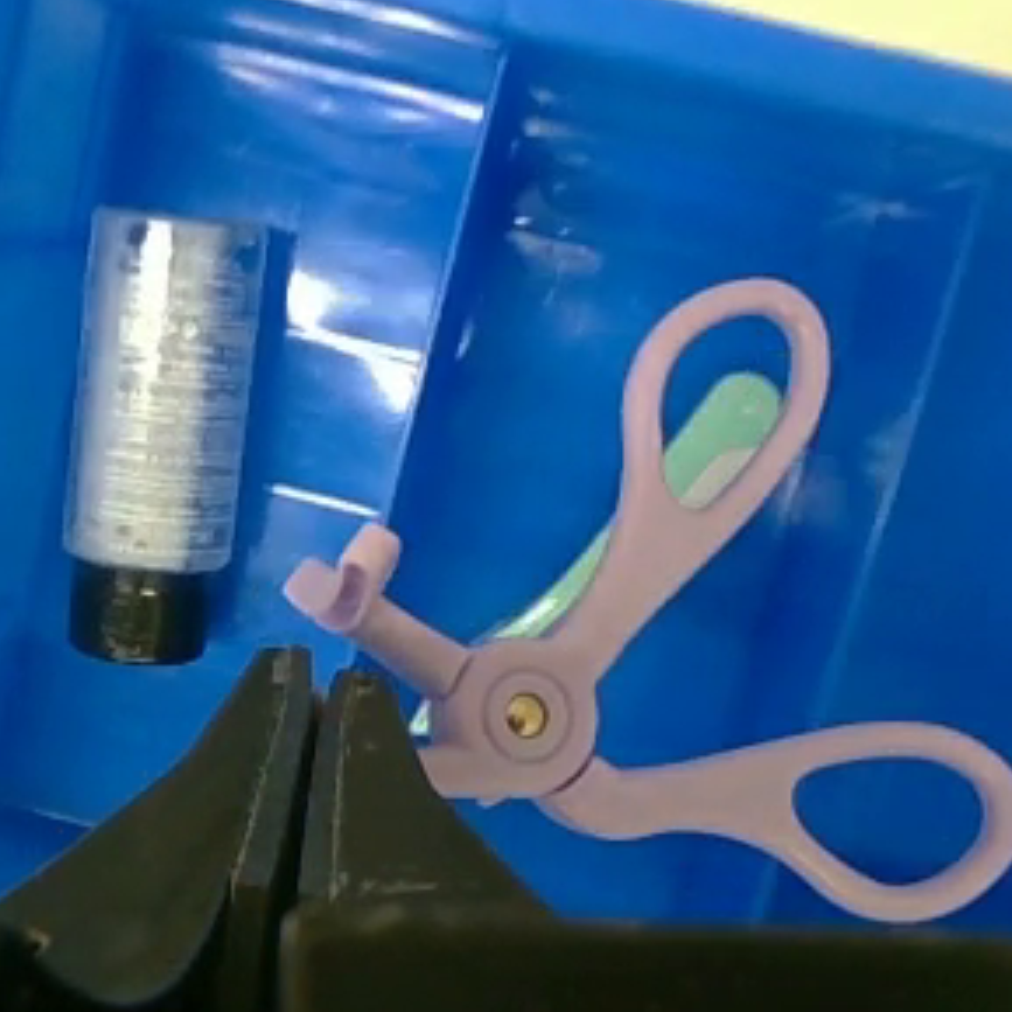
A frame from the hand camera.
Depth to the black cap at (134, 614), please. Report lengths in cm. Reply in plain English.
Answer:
The black cap at (134, 614) has a depth from the camera of 27.8 cm.
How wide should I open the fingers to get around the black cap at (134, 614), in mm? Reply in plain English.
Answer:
From the image, the width of the black cap at (134, 614) is estimated at 18 mm.
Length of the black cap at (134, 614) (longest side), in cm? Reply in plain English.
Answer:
Taking its longest dimension, the black cap at (134, 614) measures about 2.7 cm.
